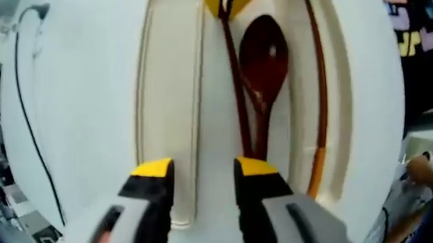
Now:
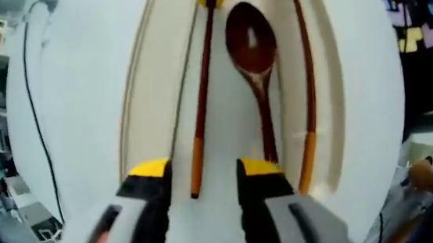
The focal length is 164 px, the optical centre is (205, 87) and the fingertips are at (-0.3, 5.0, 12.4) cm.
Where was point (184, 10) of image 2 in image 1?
[190, 21]
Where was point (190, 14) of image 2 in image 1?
[197, 25]
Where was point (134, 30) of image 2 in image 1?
[137, 43]
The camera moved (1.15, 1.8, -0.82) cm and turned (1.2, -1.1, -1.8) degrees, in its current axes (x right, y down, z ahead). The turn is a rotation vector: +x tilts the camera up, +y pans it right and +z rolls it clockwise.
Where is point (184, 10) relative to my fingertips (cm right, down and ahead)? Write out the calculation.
Match in image 1: (190, 21)
Lens distortion: too large to triangulate
Depth by eye: about 14.5 cm
Right of the camera: about -2.0 cm
Down from the camera: about -7.4 cm
From the fingertips = (right, down, depth) - fingertips = (-2.0, -7.4, 14.5) - (-0.3, 5.0, 12.4) = (-1.7, -12.4, 2.1) cm
If I closed now, would that point be between the fingertips? no
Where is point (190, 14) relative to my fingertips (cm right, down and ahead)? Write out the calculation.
Match in image 1: (197, 25)
Lens distortion: too large to triangulate
Depth by eye: about 14.4 cm
Right of the camera: about -1.4 cm
Down from the camera: about -6.9 cm
From the fingertips = (right, down, depth) - fingertips = (-1.4, -6.9, 14.4) - (-0.3, 5.0, 12.4) = (-1.1, -11.9, 2.0) cm
If I closed now, would that point be between the fingertips? no
